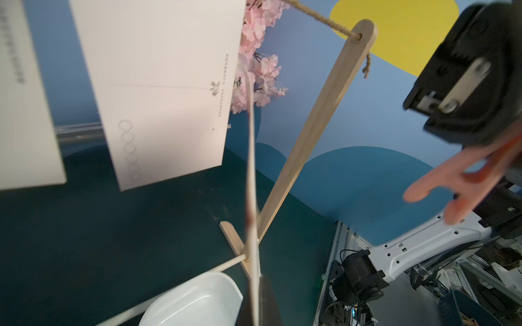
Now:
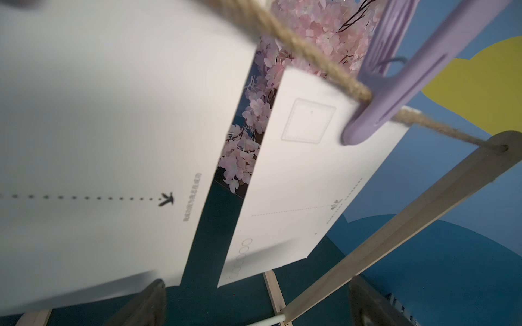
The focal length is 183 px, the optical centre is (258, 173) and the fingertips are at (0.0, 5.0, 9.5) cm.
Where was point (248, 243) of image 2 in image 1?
[127, 127]
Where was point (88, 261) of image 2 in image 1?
out of view
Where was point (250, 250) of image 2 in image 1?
[137, 139]
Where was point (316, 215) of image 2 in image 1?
[198, 100]
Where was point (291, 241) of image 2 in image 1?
[188, 135]
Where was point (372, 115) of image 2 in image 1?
out of view
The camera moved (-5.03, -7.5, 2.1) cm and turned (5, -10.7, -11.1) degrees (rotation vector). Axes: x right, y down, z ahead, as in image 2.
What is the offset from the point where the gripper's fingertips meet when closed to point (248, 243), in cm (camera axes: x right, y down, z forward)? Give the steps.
Match in image 1: (127, 127)
Lens distortion: small
Without the rotation = (127, 127) rotated by (-5, 10.7, 11.1) degrees = (183, 129)
Disparity in y = 129 - 243 = -114 px
Pixels from centre = 129 - 173 = -44 px
Depth = (focal length × move down - pixels from centre × move ahead) / disparity = (183 × (-7.5) - (-44) × 2.1) / (-114) = (-1372.5 - (-92.4)) / (-114) = -1280.1 / (-114) = 11.2 cm
Right of the camera ≈ -0.6 cm
Down from the camera ≈ 4.0 cm
Offset = (right, down, depth) - fingertips = (-0.6, 4.0, 11.2) - (0.0, 5.0, 9.5) = (-0.6, -1.0, 1.7) cm
Between the fingers? no
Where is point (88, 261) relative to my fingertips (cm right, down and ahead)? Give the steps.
Match in image 1: out of view, so can't triangulate
Estimated depth ≈ 8.0 cm
Right of the camera ≈ -7.5 cm
Down from the camera ≈ 3.6 cm
Offset = (right, down, depth) - fingertips = (-7.5, 3.6, 8.0) - (0.0, 5.0, 9.5) = (-7.5, -1.4, -1.5) cm
Between the fingers? no
